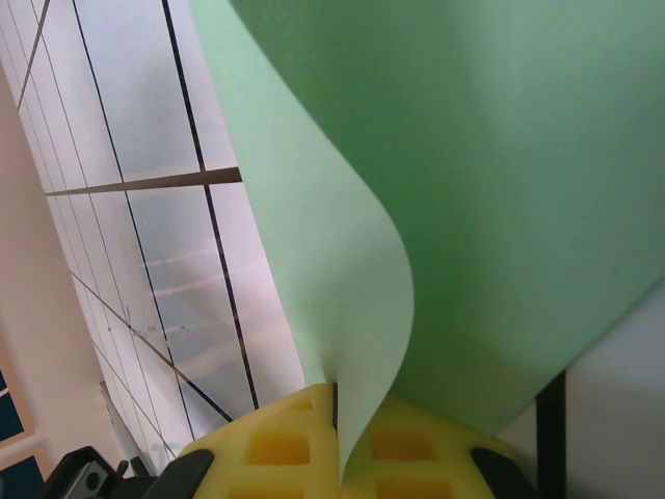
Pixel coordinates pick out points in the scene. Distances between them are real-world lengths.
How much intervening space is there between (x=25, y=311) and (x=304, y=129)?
69.4 centimetres

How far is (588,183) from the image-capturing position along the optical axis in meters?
0.04

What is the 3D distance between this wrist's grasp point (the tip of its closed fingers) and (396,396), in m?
0.02

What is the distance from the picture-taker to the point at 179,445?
27.9cm

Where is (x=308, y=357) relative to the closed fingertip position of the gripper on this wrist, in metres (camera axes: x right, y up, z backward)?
(-0.008, 0.009, -0.009)

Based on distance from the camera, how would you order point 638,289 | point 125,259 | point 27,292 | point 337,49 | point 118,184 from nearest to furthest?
1. point 638,289
2. point 337,49
3. point 118,184
4. point 125,259
5. point 27,292

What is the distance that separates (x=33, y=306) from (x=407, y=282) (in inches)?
27.78

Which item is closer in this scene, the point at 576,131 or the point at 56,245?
the point at 576,131

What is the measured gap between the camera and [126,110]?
16.4cm

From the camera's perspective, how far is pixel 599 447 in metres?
0.05

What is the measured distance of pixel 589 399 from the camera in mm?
52

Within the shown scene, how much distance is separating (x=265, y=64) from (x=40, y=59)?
291 millimetres

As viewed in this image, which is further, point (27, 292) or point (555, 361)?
point (27, 292)

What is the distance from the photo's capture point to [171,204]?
152 mm

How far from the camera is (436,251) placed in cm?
6.2

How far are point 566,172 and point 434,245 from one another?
21mm

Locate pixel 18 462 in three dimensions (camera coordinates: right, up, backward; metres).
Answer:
(-0.477, -0.316, -0.619)

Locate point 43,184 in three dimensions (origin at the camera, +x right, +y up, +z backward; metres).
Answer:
(-0.353, 0.085, -0.496)

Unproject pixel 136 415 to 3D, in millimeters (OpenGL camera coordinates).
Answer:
(-199, -164, -414)

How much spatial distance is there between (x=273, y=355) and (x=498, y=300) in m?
0.08

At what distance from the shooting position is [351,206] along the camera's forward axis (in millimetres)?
73

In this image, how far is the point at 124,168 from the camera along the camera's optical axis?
19.0 cm

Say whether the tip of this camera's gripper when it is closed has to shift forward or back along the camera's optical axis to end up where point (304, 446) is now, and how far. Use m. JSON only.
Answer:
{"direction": "back", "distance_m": 0.024}

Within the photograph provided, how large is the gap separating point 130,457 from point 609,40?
0.69m

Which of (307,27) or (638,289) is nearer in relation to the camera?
(638,289)

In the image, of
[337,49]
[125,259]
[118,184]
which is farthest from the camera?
[125,259]

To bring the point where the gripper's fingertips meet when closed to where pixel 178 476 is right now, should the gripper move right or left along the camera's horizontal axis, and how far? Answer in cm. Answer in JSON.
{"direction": "left", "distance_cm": 2.4}
